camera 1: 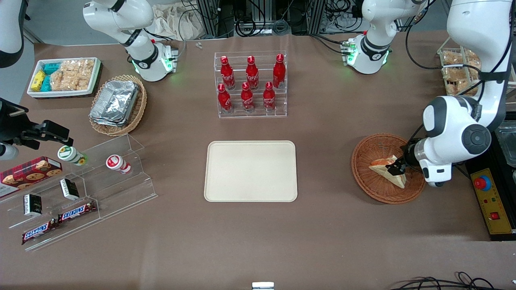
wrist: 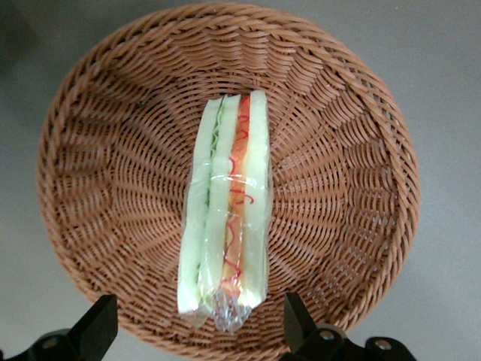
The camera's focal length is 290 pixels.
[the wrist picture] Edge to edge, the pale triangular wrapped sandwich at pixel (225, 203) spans 2.1 in.
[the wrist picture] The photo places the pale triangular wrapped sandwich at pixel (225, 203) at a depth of 6.9 in.
